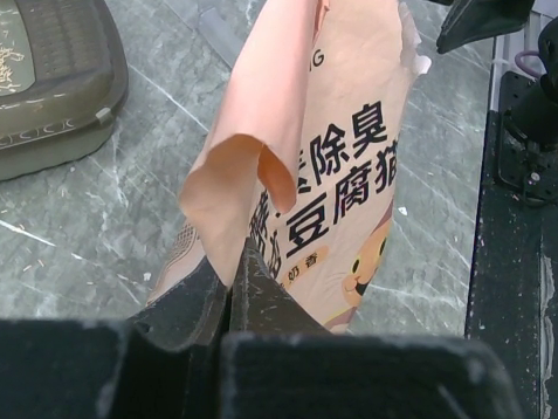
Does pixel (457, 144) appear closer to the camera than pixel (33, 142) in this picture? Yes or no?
no
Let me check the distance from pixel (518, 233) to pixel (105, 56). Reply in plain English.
In the real scene, pixel (518, 233) and pixel (105, 56) are separated by 417 millimeters, point to point.
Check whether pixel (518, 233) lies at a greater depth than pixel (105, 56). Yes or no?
yes
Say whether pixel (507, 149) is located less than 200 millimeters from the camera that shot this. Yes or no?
no
